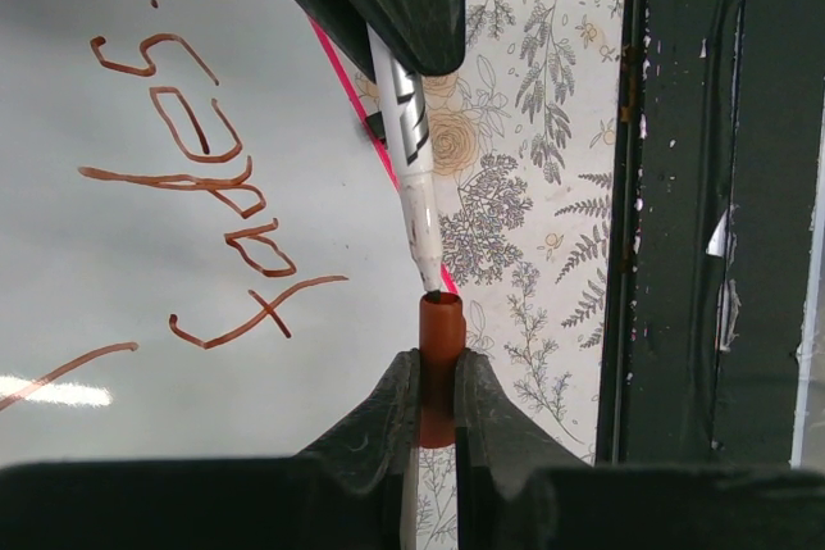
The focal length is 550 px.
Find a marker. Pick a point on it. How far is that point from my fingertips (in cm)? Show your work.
Where the fingertips would meet: pixel (445, 366), depth: about 14.9 cm
Marker: pixel (400, 86), depth: about 12.0 cm
Ahead = object depth - fingertip depth = 12.0 - 14.9 = -2.9 cm
Right of the fingertips: about -0.9 cm
Down from the fingertips: about -6.5 cm
Distance = sqrt(ahead^2 + right^2 + down^2) = sqrt((-2.9)^2 + (-0.9)^2 + (-6.5)^2) = 7.2 cm
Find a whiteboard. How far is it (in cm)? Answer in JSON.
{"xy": [60, 258], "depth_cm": 19.1}
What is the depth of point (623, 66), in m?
0.340
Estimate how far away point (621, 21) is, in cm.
33.6
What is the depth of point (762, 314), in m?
0.367
